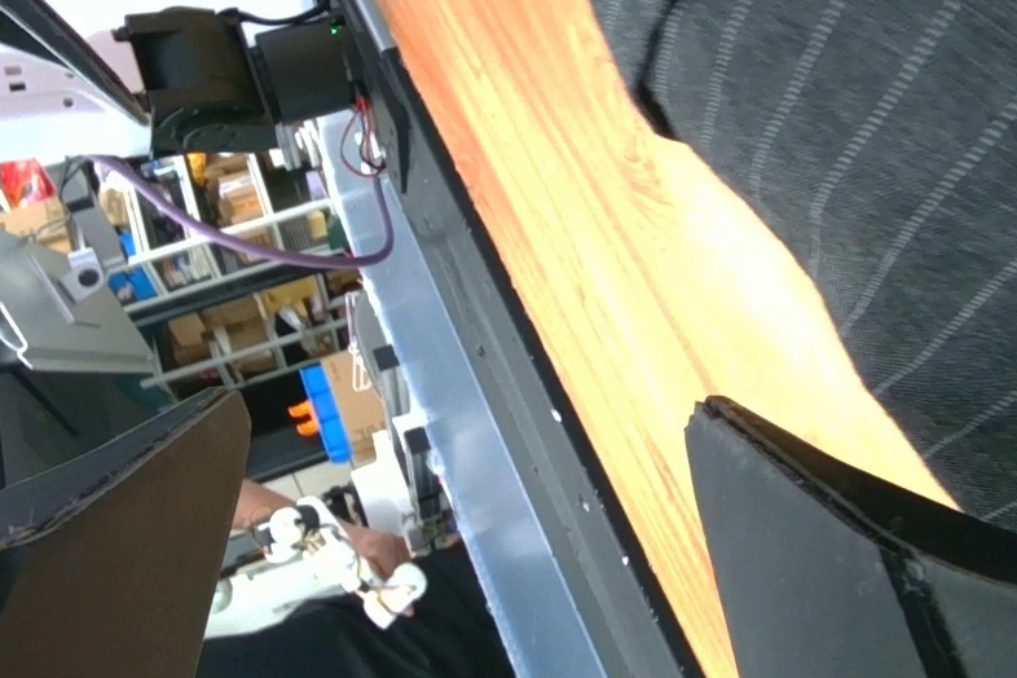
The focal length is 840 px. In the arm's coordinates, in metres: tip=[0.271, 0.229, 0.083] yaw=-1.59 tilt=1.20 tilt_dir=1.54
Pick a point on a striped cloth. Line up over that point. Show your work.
Striped cloth: pixel (1011, 141)
Where the gripper would land: (819, 289)
Gap right in the image ≈ 0.023 m
Gap up in the image ≈ 0.056 m
Image right, in the arm's axes = (cos(yaw), sin(yaw)) = (cos(-1.59), sin(-1.59)) = (-0.019, -1.000)
Image up, in the arm's axes = (-sin(yaw), cos(yaw)) = (1.000, -0.019)
Move = gap right × image right + gap up × image up = 0.023 × (-0.019, -1.000) + 0.056 × (1.000, -0.019) = (0.056, -0.024) m
New position = tip + move = (0.271, 0.229) + (0.056, -0.024) = (0.327, 0.205) m
Distance to move = √(0.056² + (-0.024)²) = 0.061 m
Lined up to begin with (within 0.02 m)? 0.061 ≥ 0.02, so no
